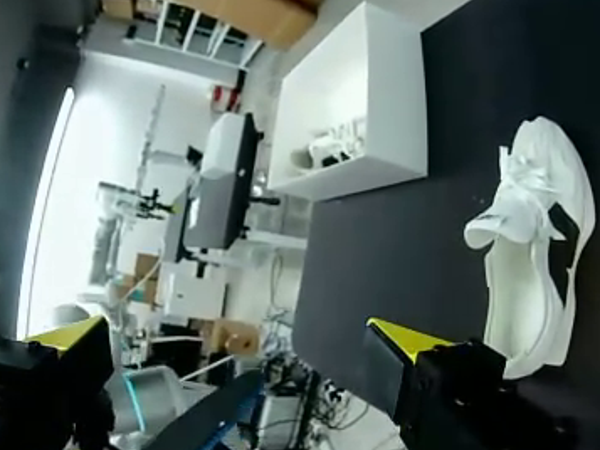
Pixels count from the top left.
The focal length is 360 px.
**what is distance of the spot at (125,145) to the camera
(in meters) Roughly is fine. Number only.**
4.54

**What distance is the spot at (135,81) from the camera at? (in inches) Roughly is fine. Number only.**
182

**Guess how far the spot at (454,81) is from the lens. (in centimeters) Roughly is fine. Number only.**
53

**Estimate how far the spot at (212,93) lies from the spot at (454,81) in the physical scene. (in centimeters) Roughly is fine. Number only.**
524

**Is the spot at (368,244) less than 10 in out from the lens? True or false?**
false

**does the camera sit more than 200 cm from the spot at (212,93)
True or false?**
true

